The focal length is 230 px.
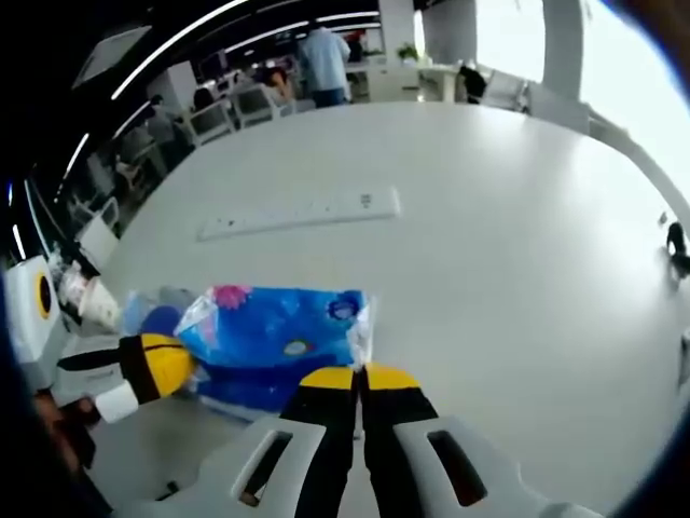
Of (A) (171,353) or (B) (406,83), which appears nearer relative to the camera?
(A) (171,353)

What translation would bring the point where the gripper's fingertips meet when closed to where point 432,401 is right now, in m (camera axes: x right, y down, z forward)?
(0.046, 0.047, 0.011)

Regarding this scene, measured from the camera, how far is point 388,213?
265mm

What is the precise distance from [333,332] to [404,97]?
312.6 cm

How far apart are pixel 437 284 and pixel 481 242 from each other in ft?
0.257

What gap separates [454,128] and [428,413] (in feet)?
1.806

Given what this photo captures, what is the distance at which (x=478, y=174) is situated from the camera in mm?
301

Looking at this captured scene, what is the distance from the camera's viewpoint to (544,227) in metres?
0.222

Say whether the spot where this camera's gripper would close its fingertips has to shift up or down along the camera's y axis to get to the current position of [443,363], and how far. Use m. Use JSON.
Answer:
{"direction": "down", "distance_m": 0.023}

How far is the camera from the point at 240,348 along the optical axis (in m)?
0.134

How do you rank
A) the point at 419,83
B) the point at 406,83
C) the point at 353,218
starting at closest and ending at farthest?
1. the point at 353,218
2. the point at 406,83
3. the point at 419,83

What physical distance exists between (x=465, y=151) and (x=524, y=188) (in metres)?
0.134

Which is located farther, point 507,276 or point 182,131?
point 182,131

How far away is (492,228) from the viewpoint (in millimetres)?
231

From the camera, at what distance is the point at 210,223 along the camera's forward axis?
1.023 feet

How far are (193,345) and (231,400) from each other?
4.6cm

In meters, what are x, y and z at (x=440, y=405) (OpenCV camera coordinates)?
(0.063, 0.105, 0.136)

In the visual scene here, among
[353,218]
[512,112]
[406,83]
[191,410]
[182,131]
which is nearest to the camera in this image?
[191,410]

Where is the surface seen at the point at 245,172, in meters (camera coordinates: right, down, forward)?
(-0.228, -0.188, 0.407)

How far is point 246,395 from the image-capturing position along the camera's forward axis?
0.385 feet

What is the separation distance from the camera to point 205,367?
12.0 centimetres

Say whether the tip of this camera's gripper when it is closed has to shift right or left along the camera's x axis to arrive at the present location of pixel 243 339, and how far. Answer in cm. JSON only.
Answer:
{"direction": "left", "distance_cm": 9.0}

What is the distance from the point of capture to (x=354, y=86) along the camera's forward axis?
224.8 centimetres

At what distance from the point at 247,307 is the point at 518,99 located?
99.01 inches

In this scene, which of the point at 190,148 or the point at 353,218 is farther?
the point at 190,148

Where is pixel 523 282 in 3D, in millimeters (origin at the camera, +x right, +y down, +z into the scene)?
(169, 20, 184)

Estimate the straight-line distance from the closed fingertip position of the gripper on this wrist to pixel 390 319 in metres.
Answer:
0.061
